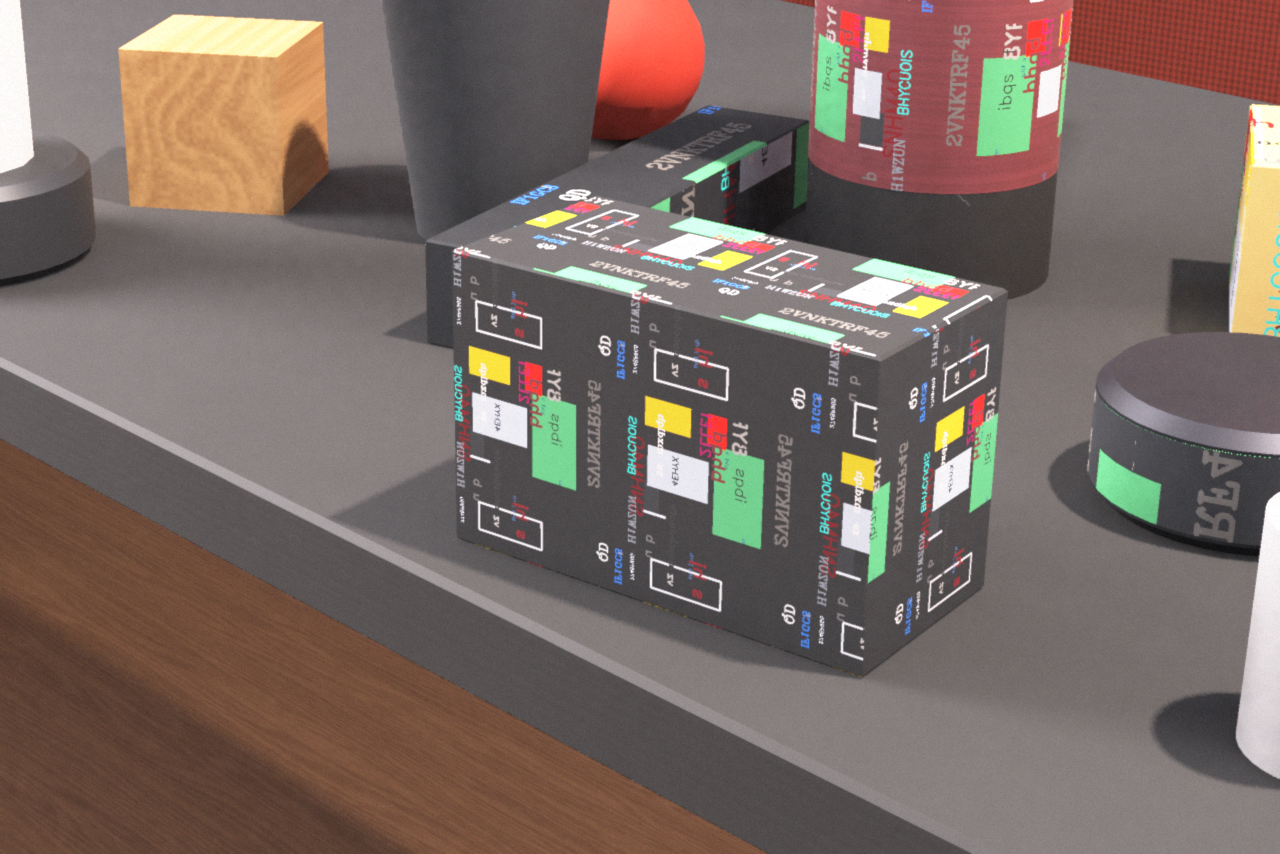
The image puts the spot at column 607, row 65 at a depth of 92.1 cm.
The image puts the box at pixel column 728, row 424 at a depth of 52.8 cm.
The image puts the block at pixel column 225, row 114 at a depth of 84.4 cm.
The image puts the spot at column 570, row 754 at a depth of 221.2 cm.
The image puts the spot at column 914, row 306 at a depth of 52.8 cm.
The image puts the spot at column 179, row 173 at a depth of 85.6 cm.
